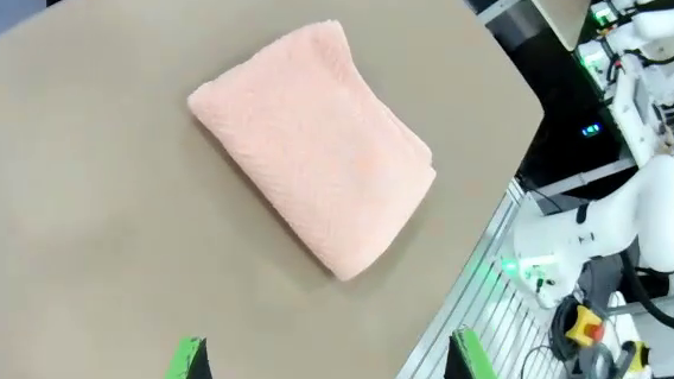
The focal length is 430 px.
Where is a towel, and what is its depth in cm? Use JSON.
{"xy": [313, 140], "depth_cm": 44.7}
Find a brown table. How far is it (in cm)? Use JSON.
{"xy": [71, 231], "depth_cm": 34.6}
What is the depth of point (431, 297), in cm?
54.8
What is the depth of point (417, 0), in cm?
72.2
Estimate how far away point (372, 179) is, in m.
0.470
